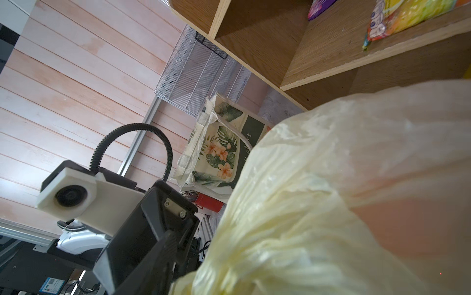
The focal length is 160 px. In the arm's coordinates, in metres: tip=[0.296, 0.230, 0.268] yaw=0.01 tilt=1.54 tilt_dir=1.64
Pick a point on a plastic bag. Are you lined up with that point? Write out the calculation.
Plastic bag: at (396, 14)
Where the gripper would land if lowered vertically: (323, 278)
Error right in the image ≈ 0.166 m
Error up in the image ≈ 0.106 m
Image right, in the arm's axes = (cos(yaw), sin(yaw)) = (cos(0.01), sin(0.01)) = (1.000, 0.010)
Image up, in the arm's axes = (-sin(yaw), cos(yaw)) = (-0.010, 1.000)
Move = error right * image right + error up * image up = 0.166 * (1.000, 0.010) + 0.106 * (-0.010, 1.000) = (0.165, 0.108) m
Target = tip + move = (0.296, 0.230) + (0.165, 0.108) = (0.461, 0.338) m
Length of the move = sqrt(0.165^2 + 0.108^2) = 0.197 m
Lined up (within 0.02 m)? 0.197 >= 0.02, so no
